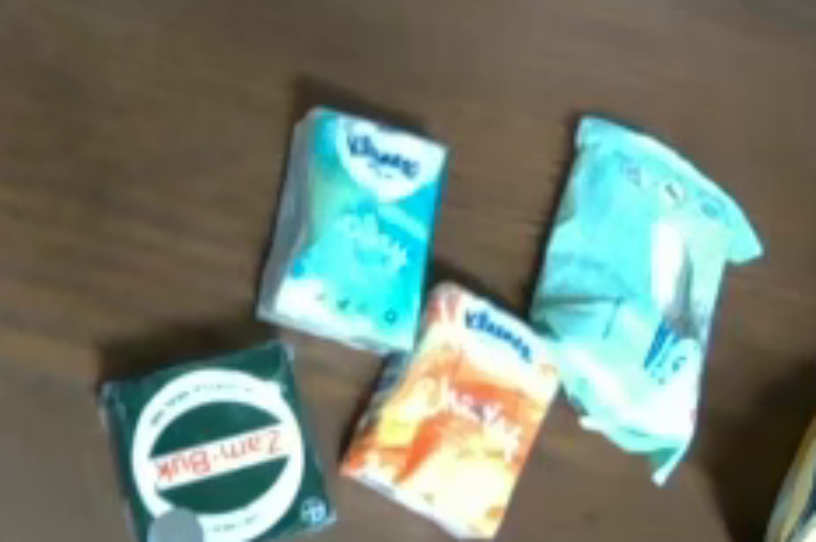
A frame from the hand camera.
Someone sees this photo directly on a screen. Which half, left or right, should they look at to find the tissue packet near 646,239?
right
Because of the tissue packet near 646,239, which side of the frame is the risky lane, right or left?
right
